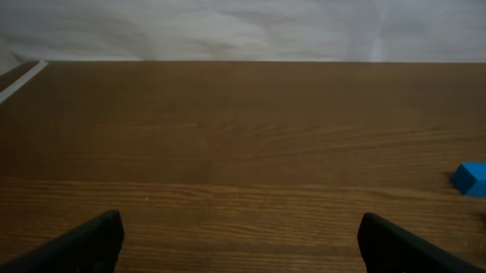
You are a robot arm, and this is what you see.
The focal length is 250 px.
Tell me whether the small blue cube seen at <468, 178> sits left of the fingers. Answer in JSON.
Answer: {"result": false}
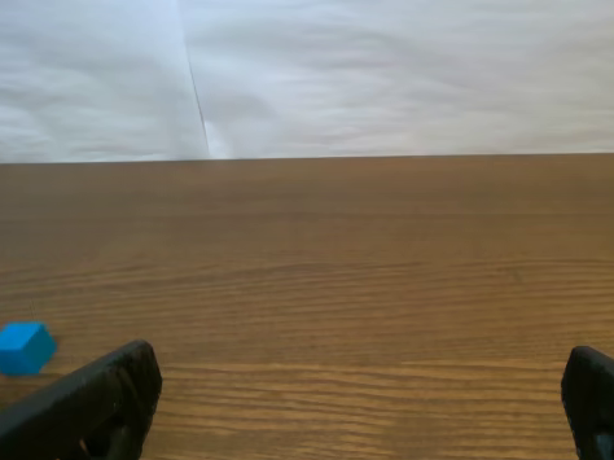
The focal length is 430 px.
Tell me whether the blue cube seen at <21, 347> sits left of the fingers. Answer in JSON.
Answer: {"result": true}
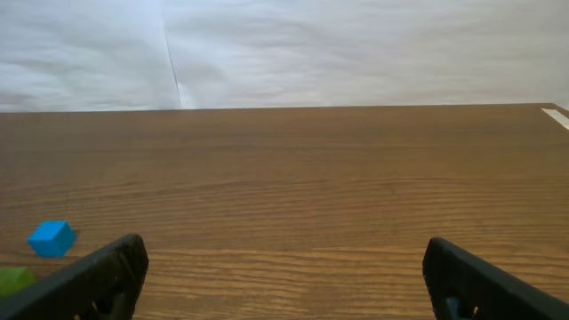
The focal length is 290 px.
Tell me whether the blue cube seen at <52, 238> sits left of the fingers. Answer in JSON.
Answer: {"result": true}
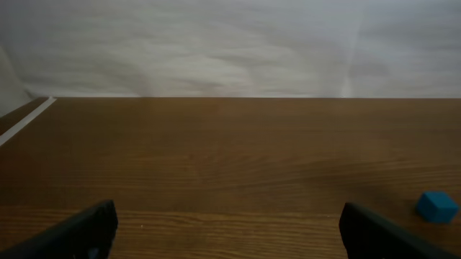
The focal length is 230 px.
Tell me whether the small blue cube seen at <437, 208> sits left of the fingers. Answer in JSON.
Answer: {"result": false}
